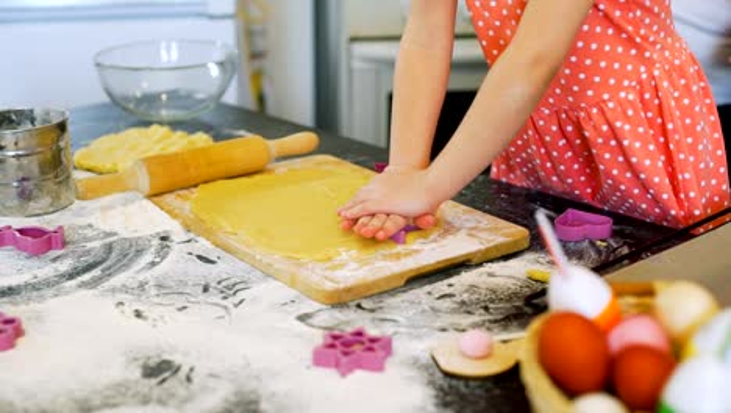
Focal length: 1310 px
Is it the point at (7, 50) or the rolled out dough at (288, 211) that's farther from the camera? the point at (7, 50)
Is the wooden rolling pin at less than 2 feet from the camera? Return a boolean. false
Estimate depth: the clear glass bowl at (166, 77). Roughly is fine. 6 feet
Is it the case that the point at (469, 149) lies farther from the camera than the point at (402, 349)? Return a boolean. true
